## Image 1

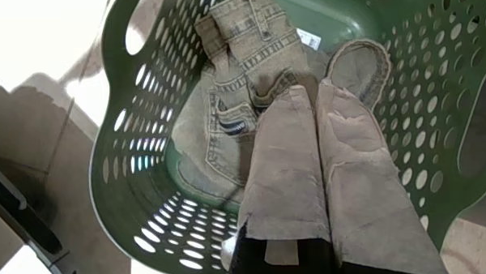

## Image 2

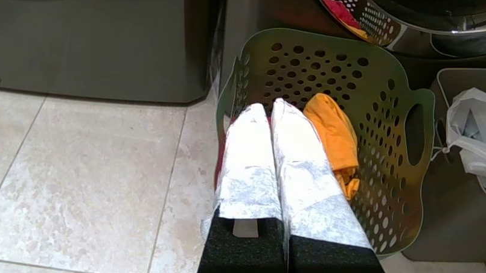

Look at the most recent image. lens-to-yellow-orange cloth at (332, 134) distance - 73.5 cm
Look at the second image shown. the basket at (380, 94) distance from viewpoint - 70.1 cm
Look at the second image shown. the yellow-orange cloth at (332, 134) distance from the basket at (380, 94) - 11.3 cm
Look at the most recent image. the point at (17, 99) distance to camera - 89.5 cm
